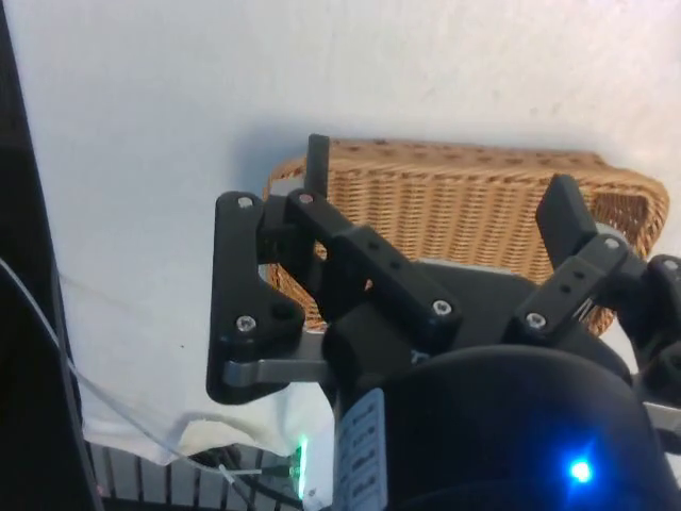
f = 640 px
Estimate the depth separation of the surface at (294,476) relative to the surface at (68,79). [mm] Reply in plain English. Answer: The surface at (294,476) is 332 millimetres farther back.
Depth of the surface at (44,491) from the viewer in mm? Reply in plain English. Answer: 1005 millimetres, roughly.
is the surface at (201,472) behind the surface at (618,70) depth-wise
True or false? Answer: true
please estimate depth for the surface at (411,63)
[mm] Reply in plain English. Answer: I'd estimate 464 millimetres.
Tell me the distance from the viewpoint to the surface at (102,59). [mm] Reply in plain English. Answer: 474 millimetres, roughly.
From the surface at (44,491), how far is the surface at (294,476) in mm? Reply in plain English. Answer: Approximately 448 millimetres.
